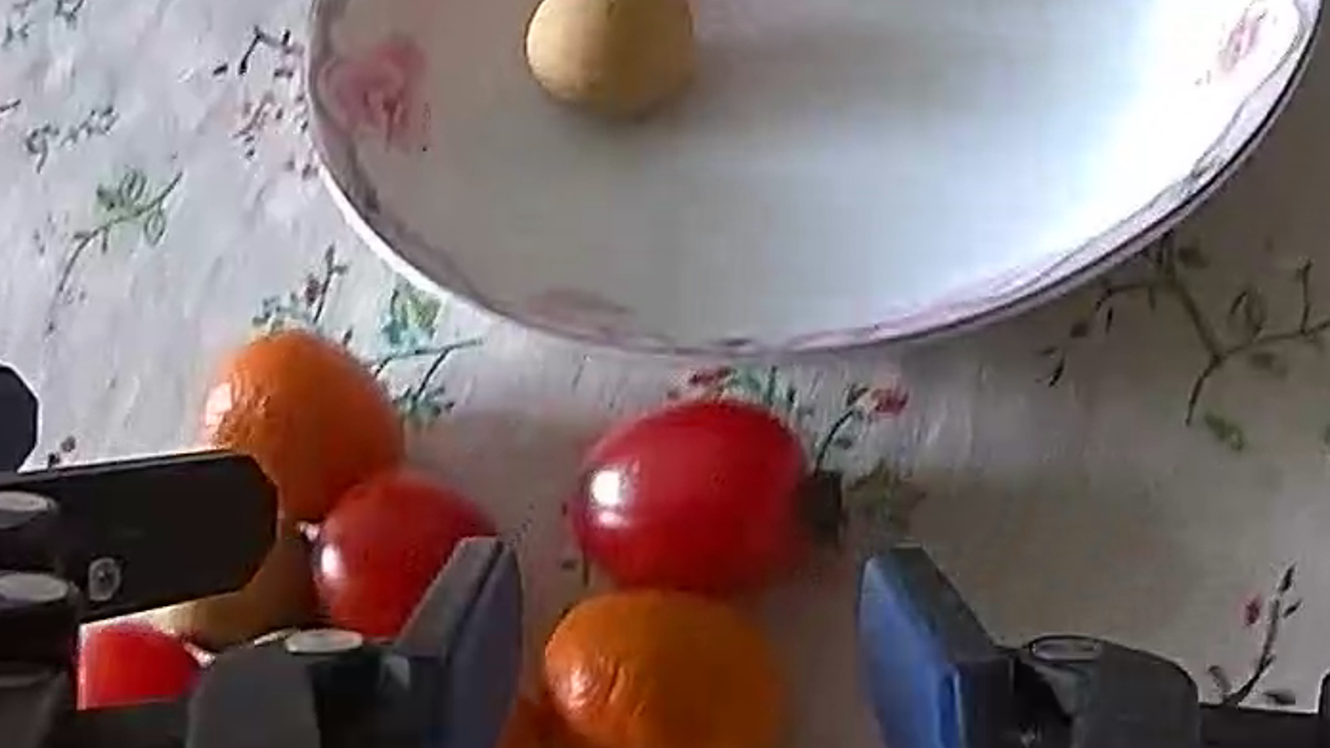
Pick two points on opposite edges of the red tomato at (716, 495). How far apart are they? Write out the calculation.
Real size ≈ 3.3 cm
Opposite edges: (580, 487), (802, 501)
Size in the image = sqrt((802 - 580)^2 + (501 - 487)^2) = 222 px
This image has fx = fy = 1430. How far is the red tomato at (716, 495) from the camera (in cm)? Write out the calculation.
Depth = focal length * real size / size in the image = 1430 * 3.3 / 222 = 21.3 cm
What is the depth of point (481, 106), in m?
0.267
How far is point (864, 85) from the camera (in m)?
0.257
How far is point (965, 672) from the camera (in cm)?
10.2
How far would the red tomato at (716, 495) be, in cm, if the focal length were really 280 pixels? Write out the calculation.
Depth = focal length * real size / size in the image = 280 * 3.3 / 222 = 4.2 cm
